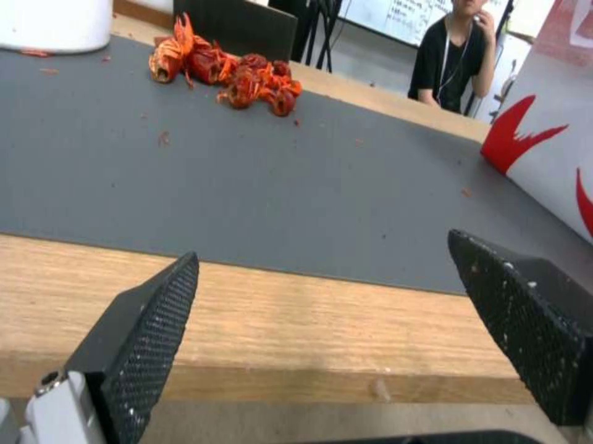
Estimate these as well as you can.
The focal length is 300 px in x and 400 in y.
Camera-to-pixel <160, 26> range? Answer: 60.0 cm
Estimate the real-world distance between pixel <349, 320> and pixel <256, 384>. Answer: 6.2 cm
From the camera, how far is pixel <256, 384>? Answer: 14.6 cm
Is pixel <244, 350> nearer the camera than pixel <487, 29> is? Answer: yes
Need depth of pixel <103, 297> from the camera. Answer: 14.5 cm
What's the distance to pixel <349, 320> from the camera position? Answer: 17.8 cm
What's the length of the vector from pixel <504, 392> to pixel <103, 297>? Answer: 22.7 cm
